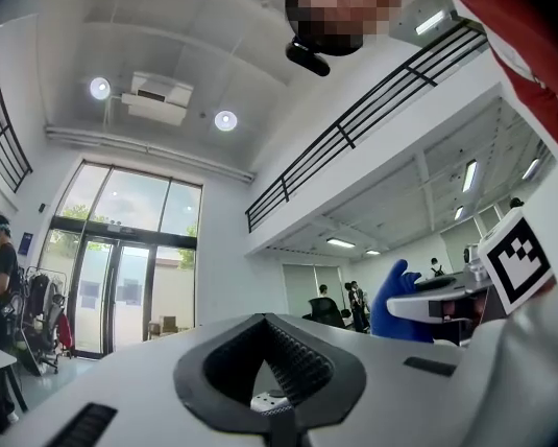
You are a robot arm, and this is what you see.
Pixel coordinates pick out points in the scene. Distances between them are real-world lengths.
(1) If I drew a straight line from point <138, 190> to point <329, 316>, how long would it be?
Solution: Looks like 446 centimetres.
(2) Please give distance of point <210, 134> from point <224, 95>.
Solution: Best guess: 112 centimetres.
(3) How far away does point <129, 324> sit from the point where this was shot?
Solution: It's 181 centimetres away.
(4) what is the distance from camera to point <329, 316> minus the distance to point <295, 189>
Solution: Around -161 centimetres, I think.
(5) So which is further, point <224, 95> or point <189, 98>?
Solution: Point <224, 95> sits farther back.
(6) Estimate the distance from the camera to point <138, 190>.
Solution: Its depth is about 291 centimetres.
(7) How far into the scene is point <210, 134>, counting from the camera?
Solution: 377 centimetres, roughly.
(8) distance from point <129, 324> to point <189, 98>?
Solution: Roughly 470 centimetres.
